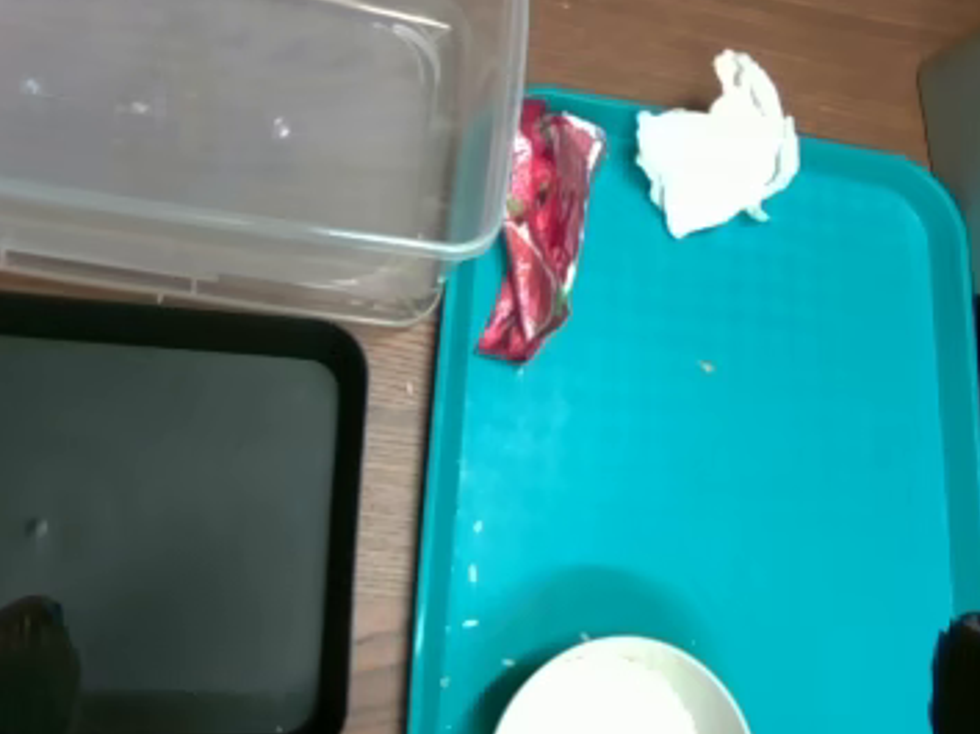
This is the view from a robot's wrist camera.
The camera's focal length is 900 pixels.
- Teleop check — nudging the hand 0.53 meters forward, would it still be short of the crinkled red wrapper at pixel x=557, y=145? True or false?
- False
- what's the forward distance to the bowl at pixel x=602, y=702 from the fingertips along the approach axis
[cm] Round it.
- Estimated 22 centimeters.
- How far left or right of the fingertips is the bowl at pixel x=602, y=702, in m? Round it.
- Just about 0.04 meters to the right.
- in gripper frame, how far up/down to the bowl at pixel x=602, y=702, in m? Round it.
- The gripper's vertical error to the bowl at pixel x=602, y=702, expressed in its own frame, is 0.26 meters down.
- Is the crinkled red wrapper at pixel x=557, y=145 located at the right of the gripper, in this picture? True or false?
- True
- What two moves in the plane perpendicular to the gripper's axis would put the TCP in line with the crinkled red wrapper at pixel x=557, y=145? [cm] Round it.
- You'd move 2 centimeters to the right and 5 centimeters down.
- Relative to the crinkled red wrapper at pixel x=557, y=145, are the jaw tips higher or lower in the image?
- The jaw tips are lower in the image.
